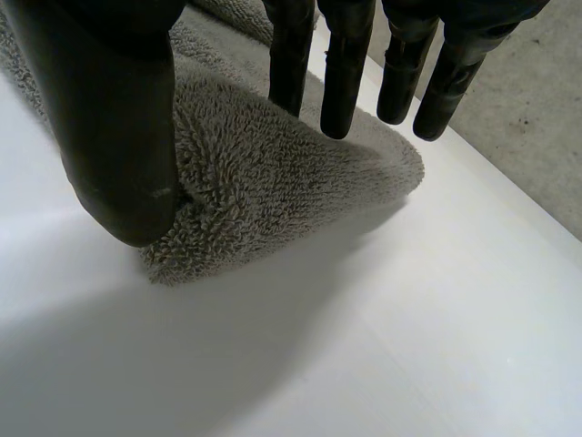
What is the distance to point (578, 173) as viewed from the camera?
53.0 cm

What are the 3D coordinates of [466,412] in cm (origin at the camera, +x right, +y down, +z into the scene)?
(7.9, 8.8, 15.8)

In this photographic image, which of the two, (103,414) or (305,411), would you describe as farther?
(305,411)

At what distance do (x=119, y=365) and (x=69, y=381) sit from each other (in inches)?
0.51

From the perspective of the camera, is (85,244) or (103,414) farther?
(85,244)

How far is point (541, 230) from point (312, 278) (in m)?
0.421

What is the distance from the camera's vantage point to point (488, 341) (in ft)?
0.657

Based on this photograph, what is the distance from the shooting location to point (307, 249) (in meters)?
0.174

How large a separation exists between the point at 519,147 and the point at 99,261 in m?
0.639

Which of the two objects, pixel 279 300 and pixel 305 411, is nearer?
pixel 305 411

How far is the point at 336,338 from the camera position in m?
0.150

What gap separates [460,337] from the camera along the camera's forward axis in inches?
7.50

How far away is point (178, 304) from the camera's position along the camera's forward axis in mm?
126

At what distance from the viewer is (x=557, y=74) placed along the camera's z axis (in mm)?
525

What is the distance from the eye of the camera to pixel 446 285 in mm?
217

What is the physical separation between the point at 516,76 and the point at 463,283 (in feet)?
1.592

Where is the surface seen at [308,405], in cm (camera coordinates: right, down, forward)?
(0.7, 6.7, 12.5)

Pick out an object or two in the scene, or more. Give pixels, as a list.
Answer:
- towel (264, 174)
